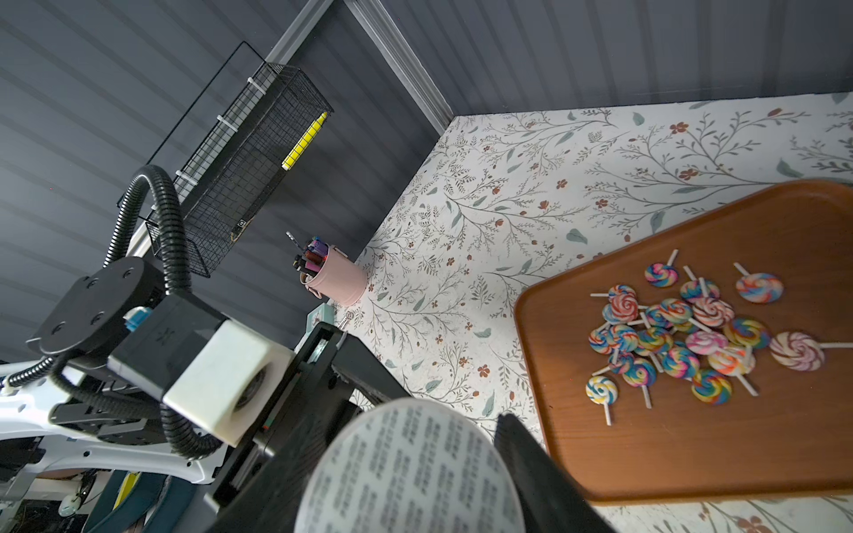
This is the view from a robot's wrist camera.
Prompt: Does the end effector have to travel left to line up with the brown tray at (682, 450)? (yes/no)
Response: No.

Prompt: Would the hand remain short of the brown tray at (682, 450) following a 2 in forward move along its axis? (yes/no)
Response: Yes.

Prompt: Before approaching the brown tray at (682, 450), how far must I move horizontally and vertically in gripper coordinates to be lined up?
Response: 8.8 in to the right / 6.1 in down.

